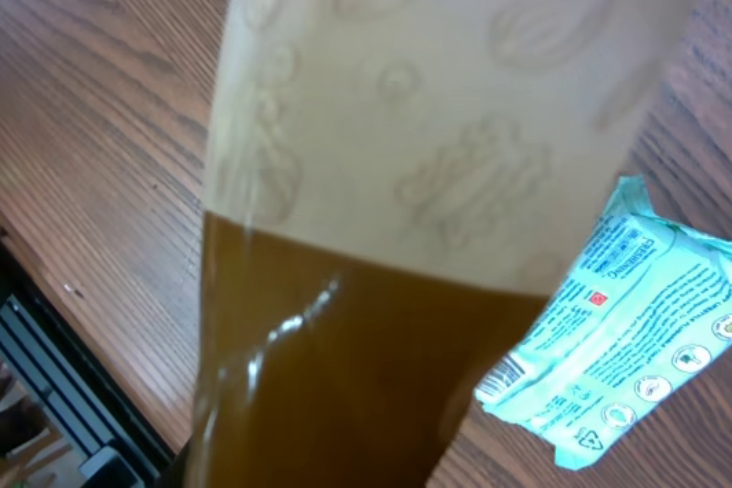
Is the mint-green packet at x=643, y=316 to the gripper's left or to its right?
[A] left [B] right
B
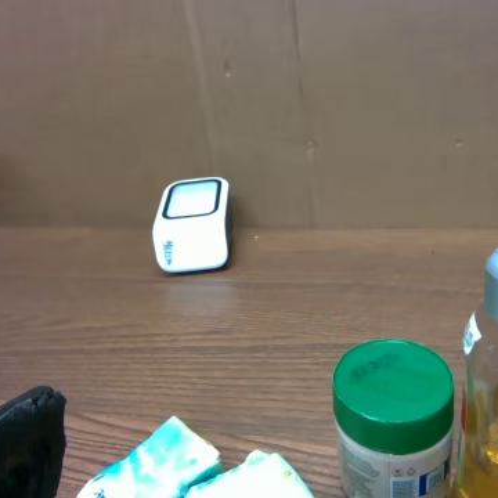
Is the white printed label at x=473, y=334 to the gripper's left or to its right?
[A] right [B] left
A
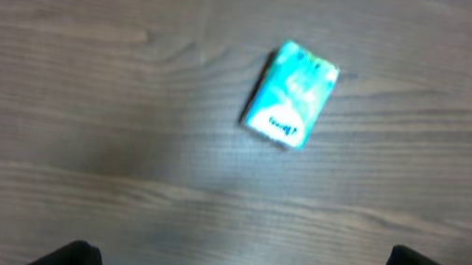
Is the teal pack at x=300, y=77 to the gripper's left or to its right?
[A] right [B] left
A
